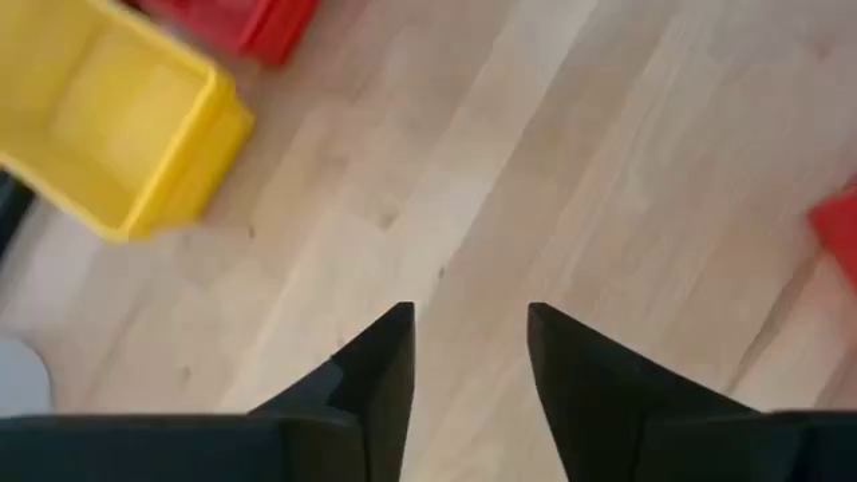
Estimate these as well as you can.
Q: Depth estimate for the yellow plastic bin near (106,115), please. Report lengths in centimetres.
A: about 30 cm
